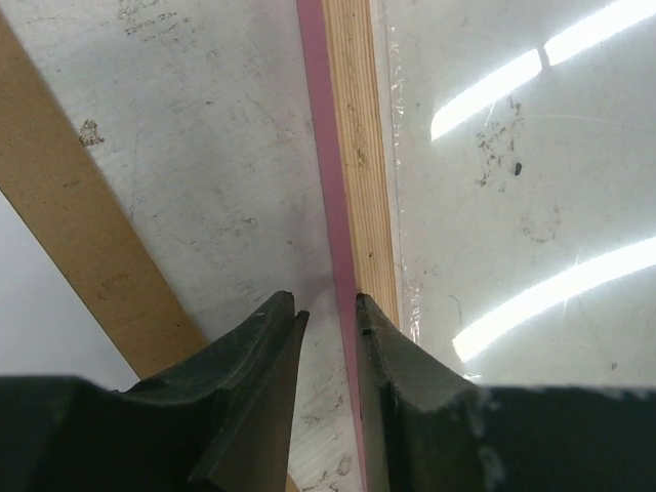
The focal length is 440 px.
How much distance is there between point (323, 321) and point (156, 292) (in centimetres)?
6.2

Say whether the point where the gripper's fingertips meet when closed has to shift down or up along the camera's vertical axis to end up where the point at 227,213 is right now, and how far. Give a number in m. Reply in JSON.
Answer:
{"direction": "up", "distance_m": 0.029}

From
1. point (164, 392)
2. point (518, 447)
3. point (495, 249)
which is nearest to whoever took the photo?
point (518, 447)

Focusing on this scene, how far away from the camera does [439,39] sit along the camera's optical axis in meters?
0.163

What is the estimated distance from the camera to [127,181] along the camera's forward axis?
5.30 inches

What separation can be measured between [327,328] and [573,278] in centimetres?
13.4

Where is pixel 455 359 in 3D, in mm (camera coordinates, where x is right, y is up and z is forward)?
(59, -52, 201)

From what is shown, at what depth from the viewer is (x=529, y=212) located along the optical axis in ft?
0.651

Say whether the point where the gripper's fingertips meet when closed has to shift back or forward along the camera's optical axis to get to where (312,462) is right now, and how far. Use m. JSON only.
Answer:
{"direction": "forward", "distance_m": 0.034}

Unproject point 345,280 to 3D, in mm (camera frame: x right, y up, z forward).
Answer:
(7, -13, 167)

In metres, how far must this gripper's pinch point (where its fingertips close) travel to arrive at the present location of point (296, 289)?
0.018

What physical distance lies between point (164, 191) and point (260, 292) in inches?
1.86

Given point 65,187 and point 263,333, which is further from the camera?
point 65,187

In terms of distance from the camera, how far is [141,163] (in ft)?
0.443

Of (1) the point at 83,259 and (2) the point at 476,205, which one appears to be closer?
(1) the point at 83,259

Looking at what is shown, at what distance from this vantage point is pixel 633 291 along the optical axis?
241mm

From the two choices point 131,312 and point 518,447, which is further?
point 131,312

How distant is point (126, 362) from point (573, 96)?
0.209 meters

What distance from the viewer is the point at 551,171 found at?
19.8 centimetres

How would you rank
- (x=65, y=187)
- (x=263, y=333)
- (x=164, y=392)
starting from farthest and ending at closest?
1. (x=65, y=187)
2. (x=263, y=333)
3. (x=164, y=392)

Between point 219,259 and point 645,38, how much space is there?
0.217 metres

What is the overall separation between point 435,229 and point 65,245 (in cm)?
13.1

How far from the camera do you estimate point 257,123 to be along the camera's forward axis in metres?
0.145

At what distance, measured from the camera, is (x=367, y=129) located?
0.460 ft

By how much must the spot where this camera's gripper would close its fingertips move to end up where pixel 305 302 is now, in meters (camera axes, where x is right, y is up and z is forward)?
(-0.007, -0.002, 0.017)

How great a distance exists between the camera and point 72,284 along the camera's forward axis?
13.3cm

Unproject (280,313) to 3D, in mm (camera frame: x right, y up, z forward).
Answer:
(-13, -18, 120)
